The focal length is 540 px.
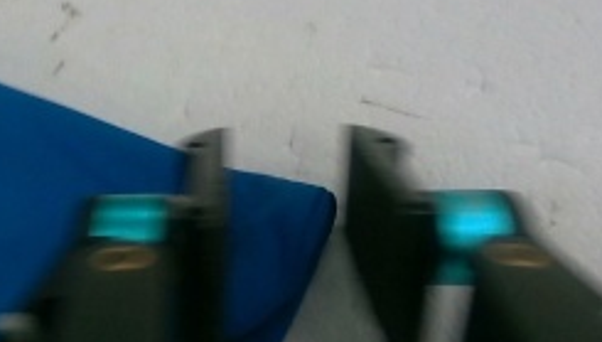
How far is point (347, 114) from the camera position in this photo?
126mm

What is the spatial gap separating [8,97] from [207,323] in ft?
0.321

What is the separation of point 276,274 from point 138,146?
0.048 meters

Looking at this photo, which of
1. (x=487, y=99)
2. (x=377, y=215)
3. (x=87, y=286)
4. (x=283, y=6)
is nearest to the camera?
(x=87, y=286)

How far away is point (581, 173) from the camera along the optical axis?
4.49 inches

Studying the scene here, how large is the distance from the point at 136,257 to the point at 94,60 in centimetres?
9.4

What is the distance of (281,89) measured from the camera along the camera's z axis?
0.131 m

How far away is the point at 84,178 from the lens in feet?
0.368

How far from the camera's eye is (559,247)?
0.107 meters

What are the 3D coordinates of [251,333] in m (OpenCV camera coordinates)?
(-0.009, 0.028, 0.090)

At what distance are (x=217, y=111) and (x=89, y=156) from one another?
0.032 metres

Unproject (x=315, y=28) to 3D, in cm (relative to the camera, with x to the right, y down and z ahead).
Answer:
(0.3, -3.7, 13.9)

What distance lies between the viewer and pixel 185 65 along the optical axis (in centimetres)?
13.8

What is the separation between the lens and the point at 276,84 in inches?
5.18

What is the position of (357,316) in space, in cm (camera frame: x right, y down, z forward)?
(1.0, 2.8, 10.4)

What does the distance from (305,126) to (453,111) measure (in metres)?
0.033

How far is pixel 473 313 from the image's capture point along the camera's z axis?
0.070 m

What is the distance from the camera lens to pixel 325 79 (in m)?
0.131

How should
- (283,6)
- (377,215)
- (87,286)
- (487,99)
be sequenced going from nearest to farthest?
(87,286) → (377,215) → (487,99) → (283,6)

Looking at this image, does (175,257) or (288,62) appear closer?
(175,257)

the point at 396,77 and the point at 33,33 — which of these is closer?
the point at 396,77

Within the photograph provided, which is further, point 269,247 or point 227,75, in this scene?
point 227,75

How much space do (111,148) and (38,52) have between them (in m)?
0.053
